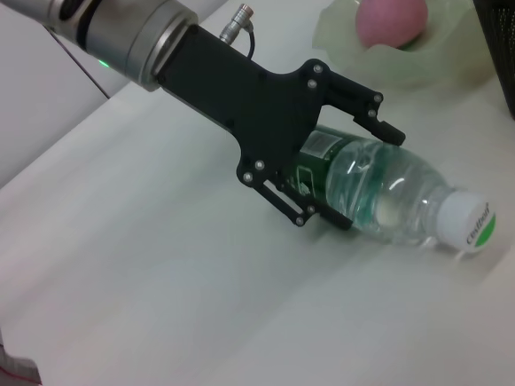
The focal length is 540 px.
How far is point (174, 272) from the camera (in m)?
0.446
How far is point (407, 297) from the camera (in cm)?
31.5
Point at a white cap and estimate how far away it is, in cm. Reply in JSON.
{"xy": [467, 217], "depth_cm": 27.9}
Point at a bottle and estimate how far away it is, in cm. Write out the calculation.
Location: (394, 198)
Edge pixels: (369, 234), (417, 156)
Span in pixels = √((417 − 369)² + (234 − 156)²) = 92 px
True span ≈ 5.5 cm
Depth = focal length × true span / span in pixels = 540 × 5.5 / 92 = 32.3 cm
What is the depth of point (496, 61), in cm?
34.1
